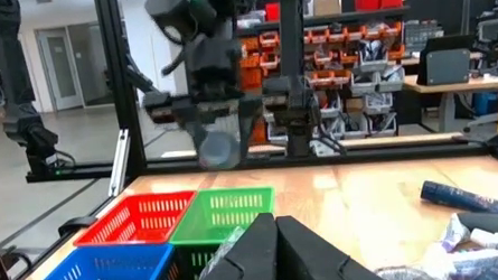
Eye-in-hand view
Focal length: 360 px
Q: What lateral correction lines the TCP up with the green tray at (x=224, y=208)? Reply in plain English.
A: The lateral move that lines the hand up with the green tray is 3.1 centimeters left.
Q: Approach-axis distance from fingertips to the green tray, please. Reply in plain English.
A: The along-axis distance from the fingertips to the green tray works out to 37.1 centimeters.
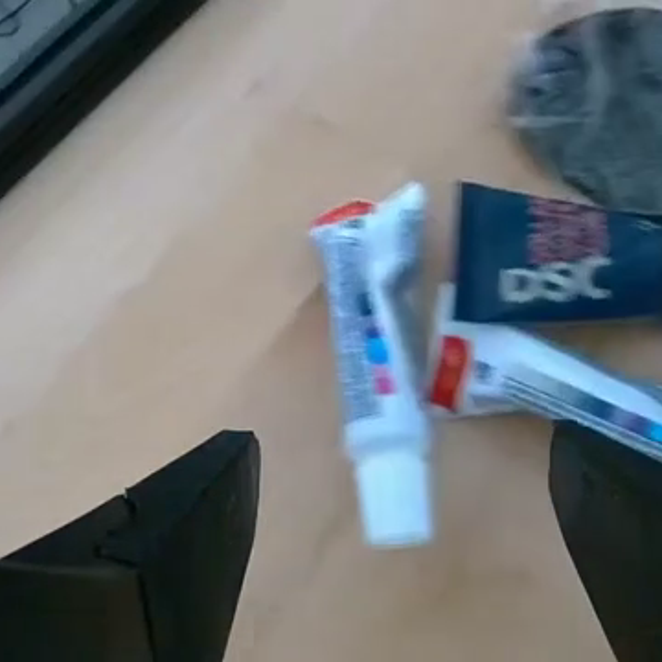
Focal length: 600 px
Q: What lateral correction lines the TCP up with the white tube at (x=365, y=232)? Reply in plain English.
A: The lateral move that lines the hand up with the white tube at (x=365, y=232) is 0.6 centimeters left.
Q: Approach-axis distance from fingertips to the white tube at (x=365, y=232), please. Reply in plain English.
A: The along-axis distance from the fingertips to the white tube at (x=365, y=232) works out to 6.2 centimeters.
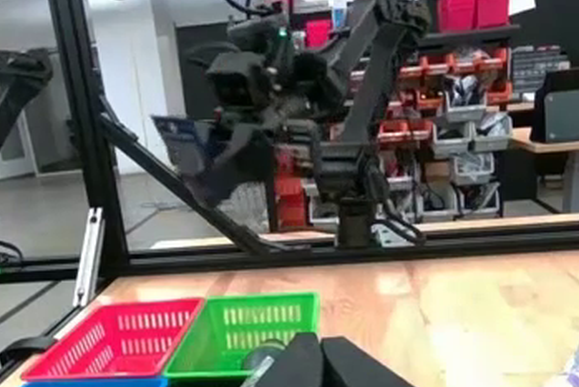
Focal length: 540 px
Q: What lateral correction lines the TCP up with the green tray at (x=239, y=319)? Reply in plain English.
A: The lateral move that lines the hand up with the green tray at (x=239, y=319) is 3.6 centimeters left.
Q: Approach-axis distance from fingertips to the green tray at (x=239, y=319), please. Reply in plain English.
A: The along-axis distance from the fingertips to the green tray at (x=239, y=319) works out to 37.4 centimeters.
